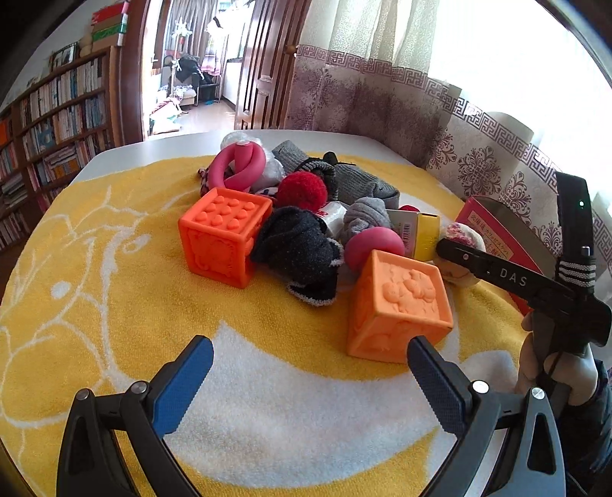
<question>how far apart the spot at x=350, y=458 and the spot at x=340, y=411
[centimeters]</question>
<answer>~3.2 cm.</answer>
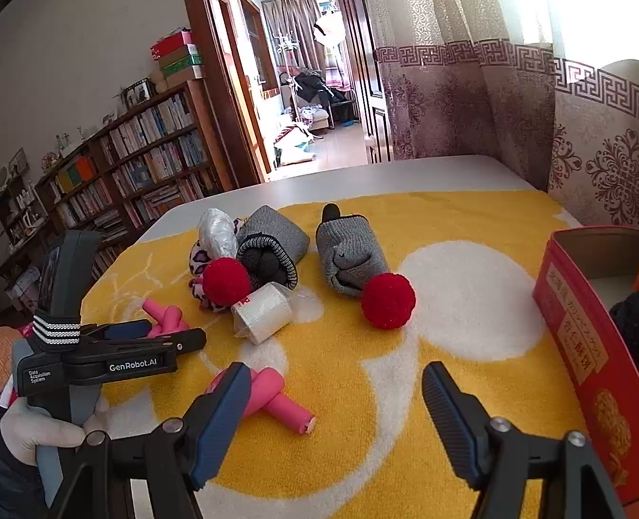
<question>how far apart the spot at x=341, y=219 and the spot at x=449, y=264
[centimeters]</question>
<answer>~11.4 cm.</answer>
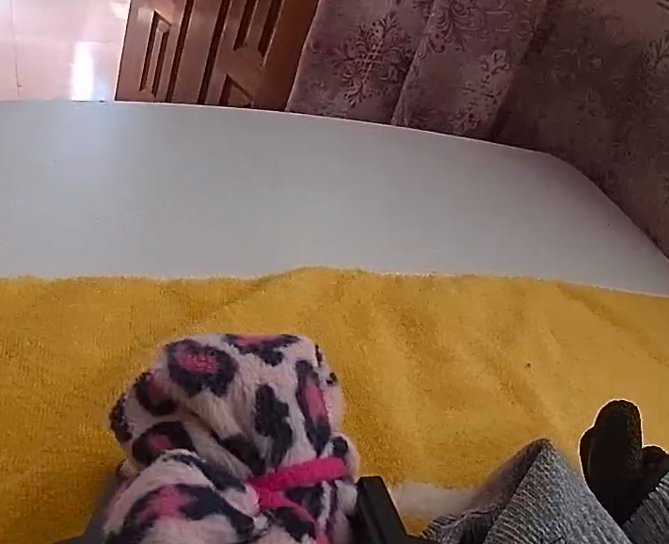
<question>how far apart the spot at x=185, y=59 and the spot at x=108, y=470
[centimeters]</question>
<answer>~123.3 cm.</answer>
